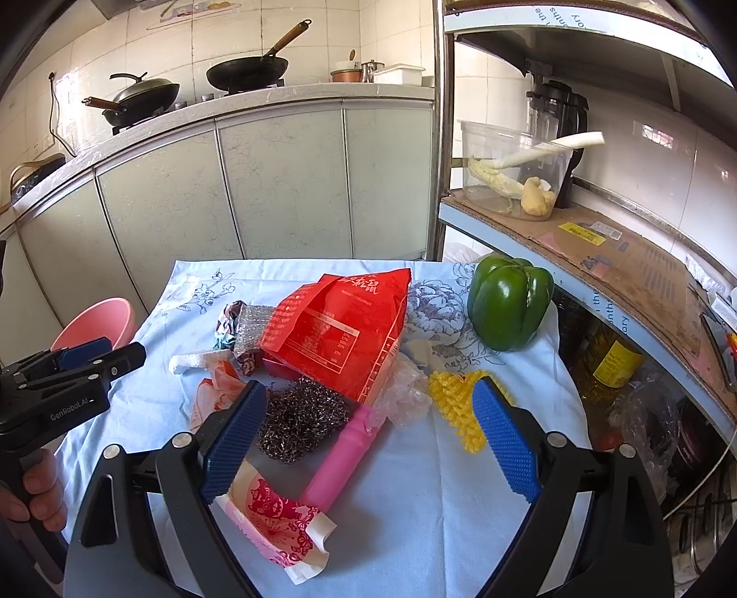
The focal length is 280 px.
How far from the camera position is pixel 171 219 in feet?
2.163

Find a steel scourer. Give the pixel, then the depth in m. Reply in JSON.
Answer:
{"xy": [300, 419], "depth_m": 0.184}

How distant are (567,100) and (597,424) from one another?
2.584 feet

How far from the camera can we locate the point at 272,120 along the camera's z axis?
66.2 centimetres

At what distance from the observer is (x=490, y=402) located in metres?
0.095

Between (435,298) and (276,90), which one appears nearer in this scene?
(435,298)

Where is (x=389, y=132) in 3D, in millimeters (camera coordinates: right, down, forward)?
(73, -598, 863)

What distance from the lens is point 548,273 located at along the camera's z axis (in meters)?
0.216

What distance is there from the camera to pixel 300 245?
0.946m

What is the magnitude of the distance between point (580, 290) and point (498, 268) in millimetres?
209

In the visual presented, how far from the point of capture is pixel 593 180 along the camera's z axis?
1.663 feet

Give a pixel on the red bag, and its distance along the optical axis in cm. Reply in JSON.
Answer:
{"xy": [341, 331], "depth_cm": 17.0}

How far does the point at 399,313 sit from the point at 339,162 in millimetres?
826

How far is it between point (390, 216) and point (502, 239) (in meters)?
0.700

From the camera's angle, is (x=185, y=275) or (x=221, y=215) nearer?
(x=185, y=275)

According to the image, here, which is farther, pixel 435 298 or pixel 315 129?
pixel 315 129

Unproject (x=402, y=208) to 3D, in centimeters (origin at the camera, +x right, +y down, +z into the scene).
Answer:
(13.5, -37.9, 107.8)

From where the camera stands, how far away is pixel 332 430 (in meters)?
0.191

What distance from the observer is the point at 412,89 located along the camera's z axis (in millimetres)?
786
